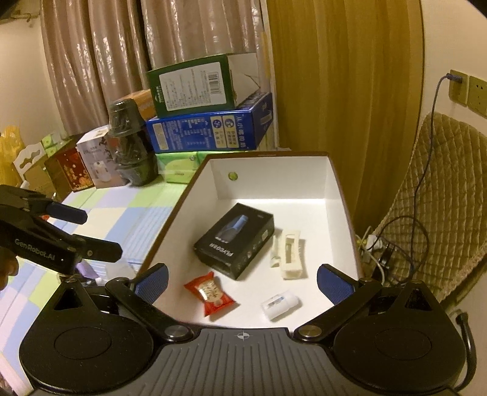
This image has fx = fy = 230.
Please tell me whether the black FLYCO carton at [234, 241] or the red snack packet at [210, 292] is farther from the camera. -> black FLYCO carton
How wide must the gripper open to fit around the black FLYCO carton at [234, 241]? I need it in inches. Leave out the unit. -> 3.5
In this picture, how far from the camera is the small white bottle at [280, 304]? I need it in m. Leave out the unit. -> 0.288
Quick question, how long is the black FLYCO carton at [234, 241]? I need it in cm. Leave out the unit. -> 13.4
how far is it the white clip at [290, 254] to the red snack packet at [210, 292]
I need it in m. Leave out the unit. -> 0.137
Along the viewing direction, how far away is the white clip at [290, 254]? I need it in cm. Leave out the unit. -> 35.1
